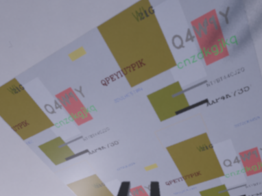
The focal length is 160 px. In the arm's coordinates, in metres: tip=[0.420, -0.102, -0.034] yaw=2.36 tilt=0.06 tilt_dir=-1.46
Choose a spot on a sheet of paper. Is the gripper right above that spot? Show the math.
Sheet of paper: pixel (161, 118)
Spot straight below the gripper: (147, 141)
Offset right in the picture ≈ 0.013 m
Offset up in the picture ≈ 0.024 m
Picture right, in the arm's axes = (cos(yaw), sin(yaw)) = (cos(2.36), sin(2.36)) = (-0.710, 0.704)
Picture up, in the arm's axes = (-sin(yaw), cos(yaw)) = (-0.704, -0.710)
Move = offset right · picture right + offset up · picture up = 0.013 · (-0.710, 0.704) + 0.024 · (-0.704, -0.710) = (-0.026, -0.008) m
Goal = tip + move = (0.420, -0.102) + (-0.026, -0.008) = (0.394, -0.110) m
Length of the move = √((-0.026)² + (-0.008)²) = 0.027 m
Lined up (within 0.02 m)? 0.027 ≥ 0.02, so no
